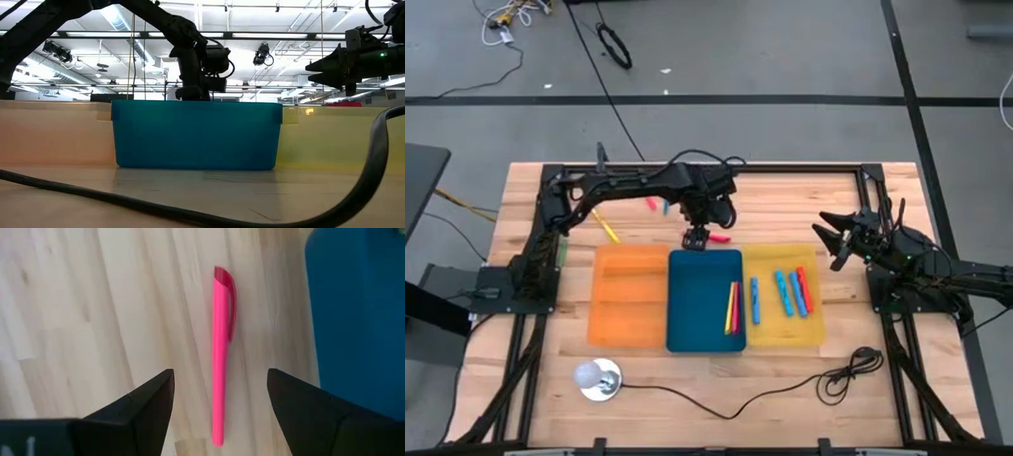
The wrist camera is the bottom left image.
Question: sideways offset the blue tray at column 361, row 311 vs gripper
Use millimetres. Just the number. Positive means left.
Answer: -104

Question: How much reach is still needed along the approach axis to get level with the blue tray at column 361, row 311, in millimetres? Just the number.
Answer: 50

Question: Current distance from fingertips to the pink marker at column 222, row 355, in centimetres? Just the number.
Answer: 4.4

